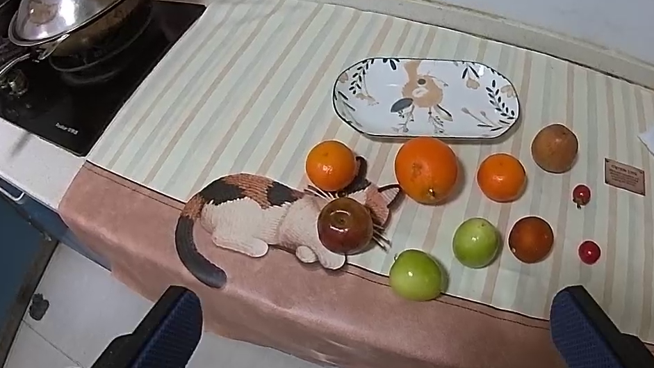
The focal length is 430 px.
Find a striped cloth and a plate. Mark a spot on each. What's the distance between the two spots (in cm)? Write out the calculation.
Striped cloth: pixel (241, 95), depth ≈ 65.1 cm
Plate: pixel (384, 95), depth ≈ 63.9 cm
Difference in the image plane ≈ 22.7 cm
Depth difference = 65.1 − 63.9 = 1.2 cm
Straight-line distance = √(difference in the image plane² + depth difference²) = √(22.7² + 1.2²) = 22.7 cm
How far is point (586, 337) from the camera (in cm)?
9.1
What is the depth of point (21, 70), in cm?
68.9
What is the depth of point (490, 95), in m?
0.642
